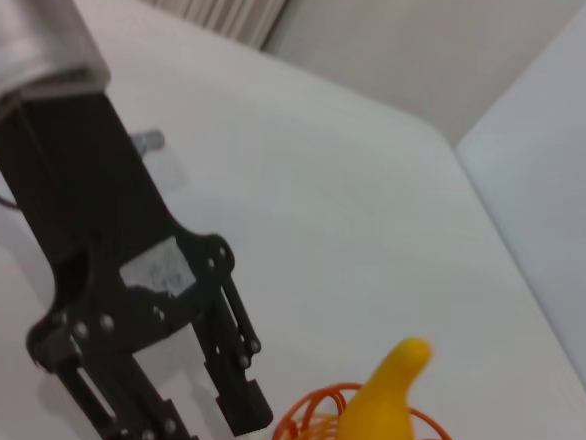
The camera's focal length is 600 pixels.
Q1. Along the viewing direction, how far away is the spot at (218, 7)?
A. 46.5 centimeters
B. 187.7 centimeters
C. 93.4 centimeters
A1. B.

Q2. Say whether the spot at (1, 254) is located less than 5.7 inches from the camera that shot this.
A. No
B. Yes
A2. A.

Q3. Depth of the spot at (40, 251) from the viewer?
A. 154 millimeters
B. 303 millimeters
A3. B.

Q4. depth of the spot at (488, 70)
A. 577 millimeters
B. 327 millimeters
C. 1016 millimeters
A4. C.

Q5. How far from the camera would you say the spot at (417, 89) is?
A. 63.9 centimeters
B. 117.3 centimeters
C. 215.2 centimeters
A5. B.

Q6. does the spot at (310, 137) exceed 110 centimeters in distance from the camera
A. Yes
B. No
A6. B.

